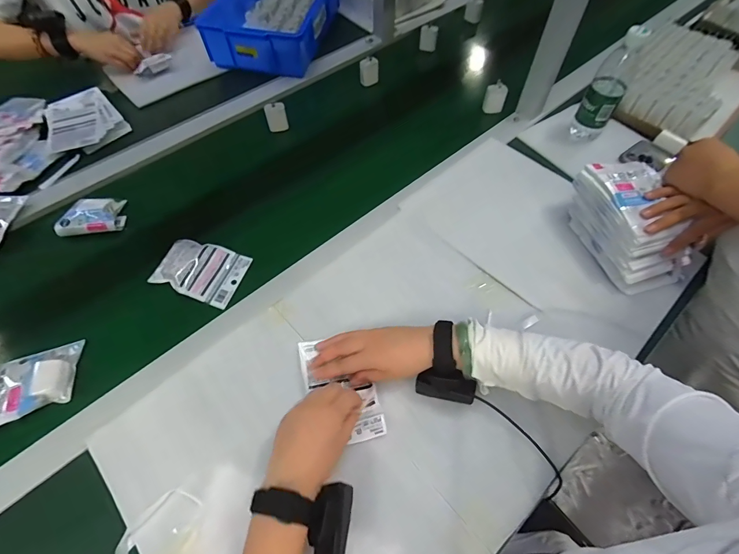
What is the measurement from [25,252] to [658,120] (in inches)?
47.22

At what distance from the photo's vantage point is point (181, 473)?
0.420 meters

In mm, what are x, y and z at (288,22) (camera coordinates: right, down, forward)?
(-191, -600, 850)

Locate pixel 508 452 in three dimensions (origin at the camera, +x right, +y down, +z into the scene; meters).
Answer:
(0.162, 0.204, 0.419)

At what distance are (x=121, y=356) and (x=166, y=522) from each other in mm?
238

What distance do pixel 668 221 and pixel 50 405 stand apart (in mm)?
846

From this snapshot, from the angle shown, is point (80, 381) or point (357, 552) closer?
point (357, 552)

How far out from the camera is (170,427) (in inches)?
17.73

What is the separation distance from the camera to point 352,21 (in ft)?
3.205

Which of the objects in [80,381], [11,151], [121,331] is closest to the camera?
[80,381]

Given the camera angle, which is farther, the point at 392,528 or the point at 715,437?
the point at 392,528

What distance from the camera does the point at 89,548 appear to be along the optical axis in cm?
39.0

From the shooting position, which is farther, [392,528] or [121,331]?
[121,331]

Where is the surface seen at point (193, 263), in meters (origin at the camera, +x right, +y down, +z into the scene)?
(-0.280, -0.022, 0.571)

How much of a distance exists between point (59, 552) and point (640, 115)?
3.681 feet

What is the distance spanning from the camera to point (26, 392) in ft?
1.535

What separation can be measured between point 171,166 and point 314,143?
0.297m

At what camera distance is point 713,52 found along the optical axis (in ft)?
2.479

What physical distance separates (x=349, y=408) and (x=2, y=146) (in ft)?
2.710

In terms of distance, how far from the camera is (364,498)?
1.334 feet

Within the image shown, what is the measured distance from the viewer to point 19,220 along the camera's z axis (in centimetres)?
61.9

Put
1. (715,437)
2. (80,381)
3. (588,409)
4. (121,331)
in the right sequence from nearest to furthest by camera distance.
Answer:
1. (715,437)
2. (588,409)
3. (80,381)
4. (121,331)

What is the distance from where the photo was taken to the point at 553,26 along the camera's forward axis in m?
0.632
